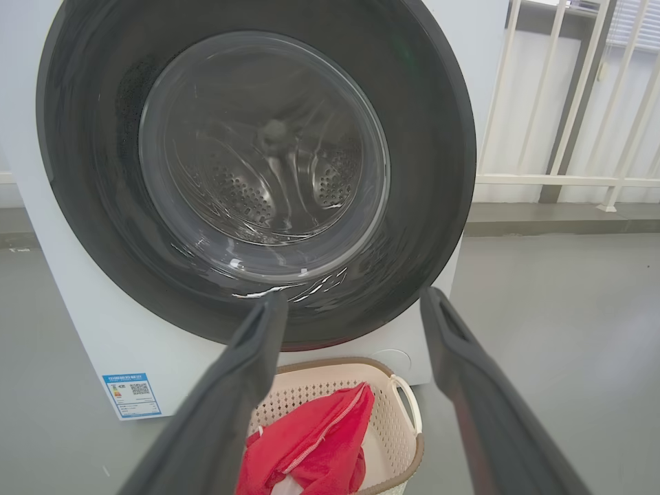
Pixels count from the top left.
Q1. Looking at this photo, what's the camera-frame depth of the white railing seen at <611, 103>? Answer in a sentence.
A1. The z-distance from the camera to the white railing seen at <611, 103> is 144.9 centimetres.

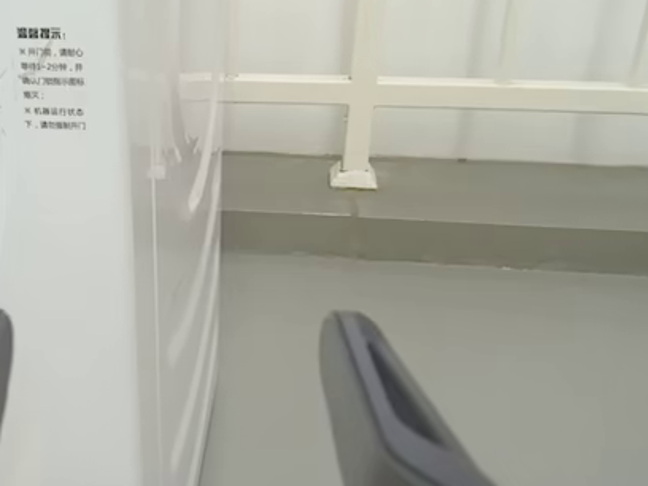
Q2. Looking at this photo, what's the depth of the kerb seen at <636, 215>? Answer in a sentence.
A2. The z-distance from the camera to the kerb seen at <636, 215> is 134.7 centimetres.

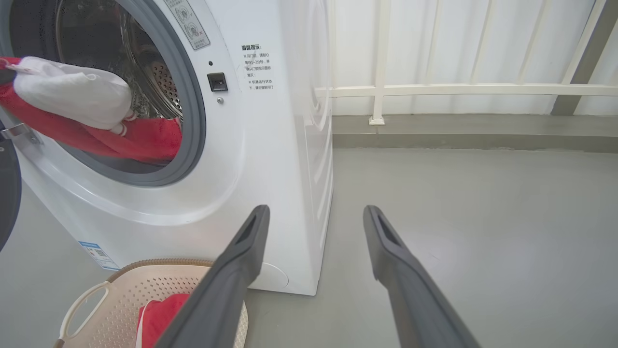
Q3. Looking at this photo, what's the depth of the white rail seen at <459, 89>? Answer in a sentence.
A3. The z-distance from the camera to the white rail seen at <459, 89> is 108.0 centimetres.

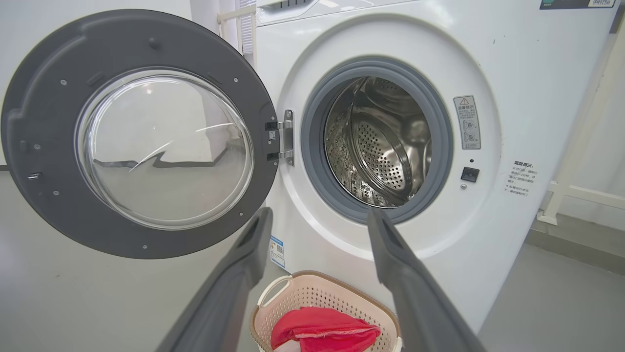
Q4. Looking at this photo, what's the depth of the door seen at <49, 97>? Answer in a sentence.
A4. The z-distance from the camera to the door seen at <49, 97> is 34.2 centimetres.

